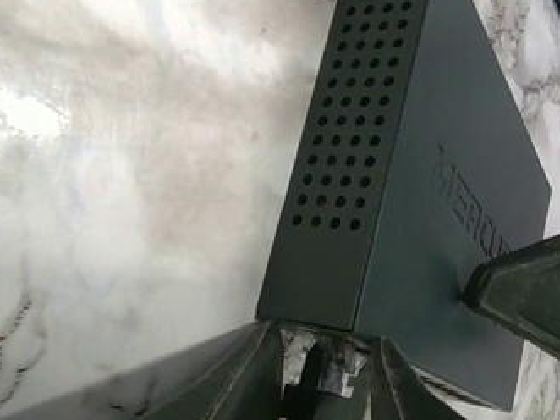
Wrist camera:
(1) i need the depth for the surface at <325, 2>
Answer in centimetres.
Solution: 16.6 cm
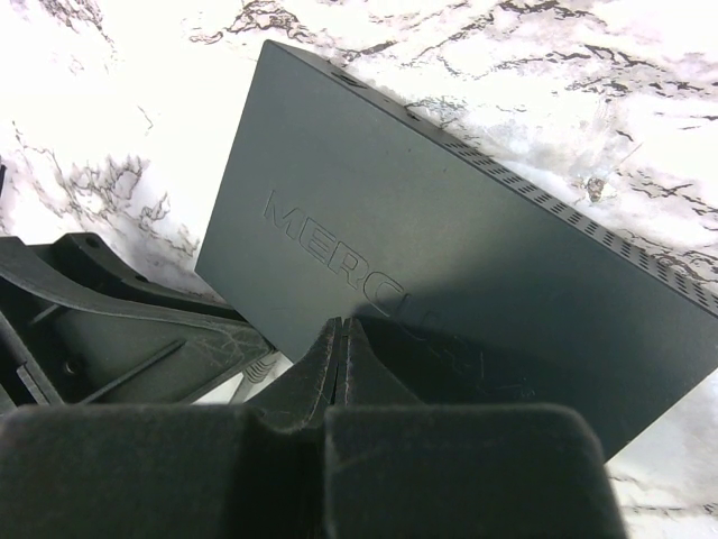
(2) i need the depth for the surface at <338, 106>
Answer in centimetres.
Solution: 13.6 cm
